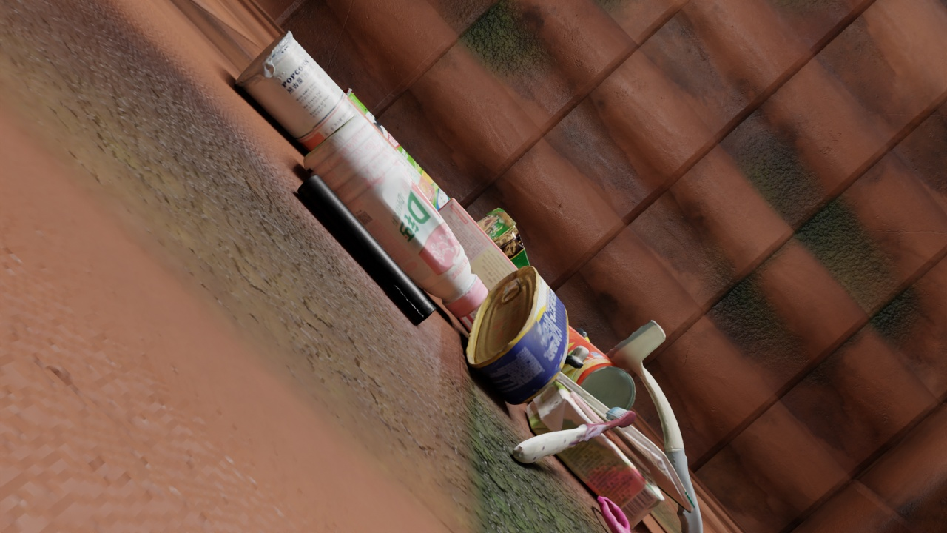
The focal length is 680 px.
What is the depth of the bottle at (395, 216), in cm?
59.9
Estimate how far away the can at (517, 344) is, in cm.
57.5
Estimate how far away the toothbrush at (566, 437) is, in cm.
49.8
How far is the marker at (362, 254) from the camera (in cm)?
49.0
